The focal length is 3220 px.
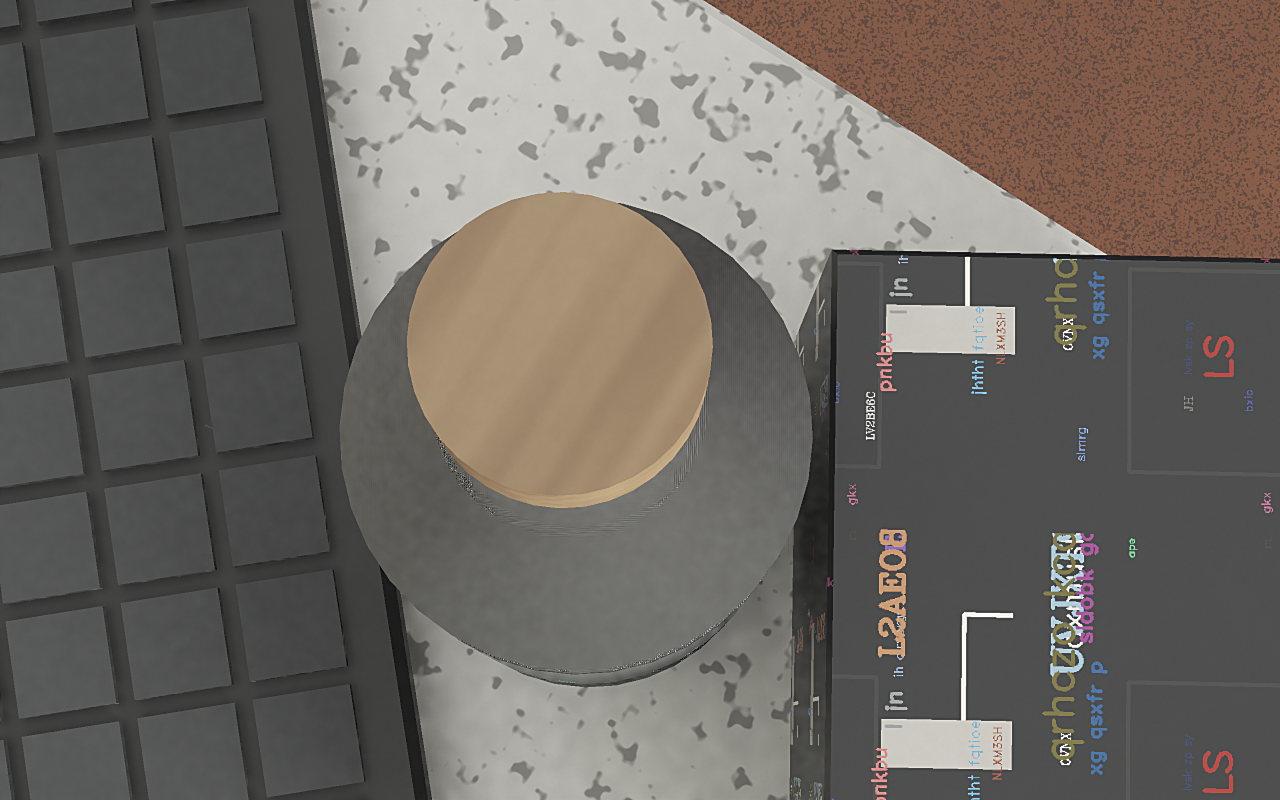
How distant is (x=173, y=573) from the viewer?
1.728 ft

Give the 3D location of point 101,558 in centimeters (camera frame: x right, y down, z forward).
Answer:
(-8.9, 2.6, 53.0)

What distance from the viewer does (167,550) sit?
0.527 metres

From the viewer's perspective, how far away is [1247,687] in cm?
44.3

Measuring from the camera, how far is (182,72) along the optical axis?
1.757 ft

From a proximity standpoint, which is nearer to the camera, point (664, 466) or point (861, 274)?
point (664, 466)

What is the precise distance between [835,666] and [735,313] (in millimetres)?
72

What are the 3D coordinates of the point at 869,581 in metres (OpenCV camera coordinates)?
(0.032, 0.025, 0.445)

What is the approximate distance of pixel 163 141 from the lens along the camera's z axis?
21.15 inches

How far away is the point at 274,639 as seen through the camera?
52.6cm

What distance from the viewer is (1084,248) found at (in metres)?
0.550

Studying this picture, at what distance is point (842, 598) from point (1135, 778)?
1.85 inches

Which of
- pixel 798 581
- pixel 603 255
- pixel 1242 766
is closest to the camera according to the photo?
pixel 603 255

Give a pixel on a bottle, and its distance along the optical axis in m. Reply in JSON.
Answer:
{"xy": [576, 438], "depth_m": 0.314}

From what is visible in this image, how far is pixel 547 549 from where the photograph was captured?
0.370 m

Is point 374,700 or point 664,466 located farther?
point 374,700

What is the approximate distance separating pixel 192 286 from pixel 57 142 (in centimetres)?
3.4

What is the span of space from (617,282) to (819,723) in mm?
155
